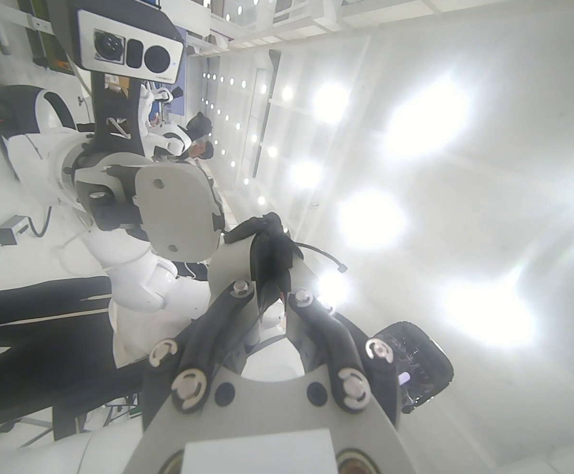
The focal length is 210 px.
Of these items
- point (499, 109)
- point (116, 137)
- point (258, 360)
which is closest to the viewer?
point (116, 137)

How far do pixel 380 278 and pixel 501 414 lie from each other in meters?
2.622

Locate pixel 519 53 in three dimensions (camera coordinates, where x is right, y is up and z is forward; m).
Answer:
(2.752, 2.176, 2.738)

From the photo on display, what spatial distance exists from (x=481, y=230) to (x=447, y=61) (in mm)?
2528

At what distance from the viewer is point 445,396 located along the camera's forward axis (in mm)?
3945

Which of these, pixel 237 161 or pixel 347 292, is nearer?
pixel 347 292

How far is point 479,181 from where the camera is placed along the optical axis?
10.614 ft

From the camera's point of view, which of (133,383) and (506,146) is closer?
(133,383)

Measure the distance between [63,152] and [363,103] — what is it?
5.041m

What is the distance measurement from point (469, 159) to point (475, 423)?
4317 mm

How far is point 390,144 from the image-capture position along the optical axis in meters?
4.003

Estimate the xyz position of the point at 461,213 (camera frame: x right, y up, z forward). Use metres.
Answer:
(2.657, 0.359, 3.436)

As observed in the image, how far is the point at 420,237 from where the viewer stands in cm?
386.2

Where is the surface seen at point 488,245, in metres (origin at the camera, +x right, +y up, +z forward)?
(2.936, -0.135, 3.289)

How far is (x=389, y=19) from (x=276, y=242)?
18.126 feet

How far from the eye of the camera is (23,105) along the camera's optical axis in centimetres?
138.4

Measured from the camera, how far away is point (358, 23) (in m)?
4.118

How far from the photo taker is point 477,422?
12.048 feet

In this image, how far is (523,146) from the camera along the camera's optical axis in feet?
9.359

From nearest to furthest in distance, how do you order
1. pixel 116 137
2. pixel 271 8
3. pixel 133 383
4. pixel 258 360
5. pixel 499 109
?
1. pixel 116 137
2. pixel 258 360
3. pixel 133 383
4. pixel 499 109
5. pixel 271 8

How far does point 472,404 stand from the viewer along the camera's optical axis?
370.2 cm

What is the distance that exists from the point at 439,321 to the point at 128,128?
4.852 m
